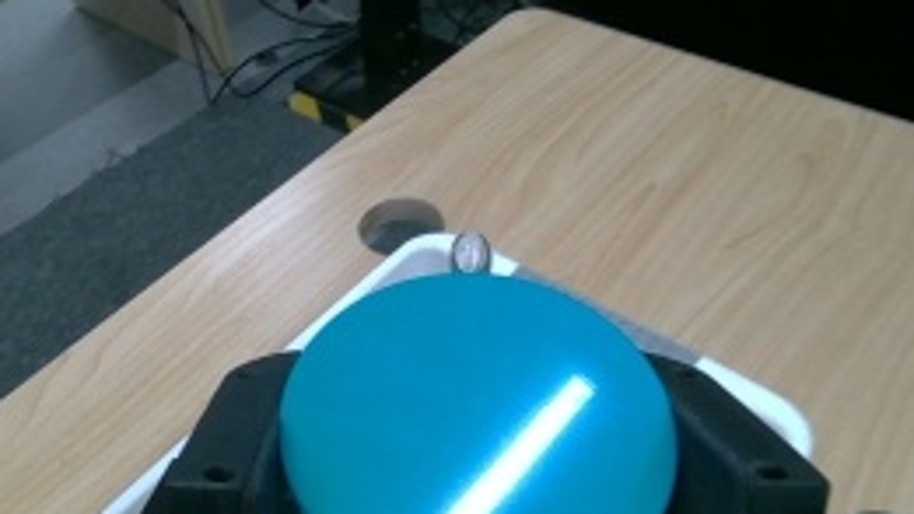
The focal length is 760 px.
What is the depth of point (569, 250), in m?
0.417
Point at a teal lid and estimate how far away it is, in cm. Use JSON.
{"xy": [478, 438], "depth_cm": 8.0}
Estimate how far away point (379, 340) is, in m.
0.087
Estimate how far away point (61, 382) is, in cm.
39.0
